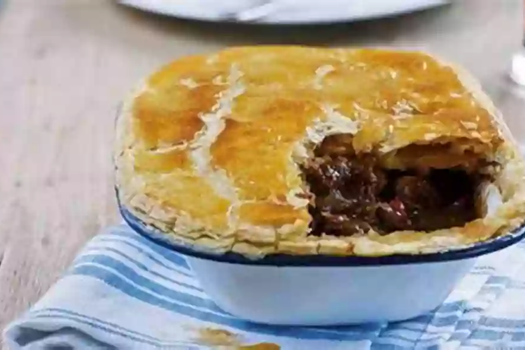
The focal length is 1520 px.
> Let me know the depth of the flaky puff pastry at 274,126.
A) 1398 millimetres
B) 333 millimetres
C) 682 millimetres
C
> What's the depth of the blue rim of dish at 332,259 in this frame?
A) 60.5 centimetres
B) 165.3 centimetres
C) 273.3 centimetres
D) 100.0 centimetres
A
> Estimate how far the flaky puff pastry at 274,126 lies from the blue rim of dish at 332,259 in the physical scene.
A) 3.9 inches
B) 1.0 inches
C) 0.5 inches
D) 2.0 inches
A
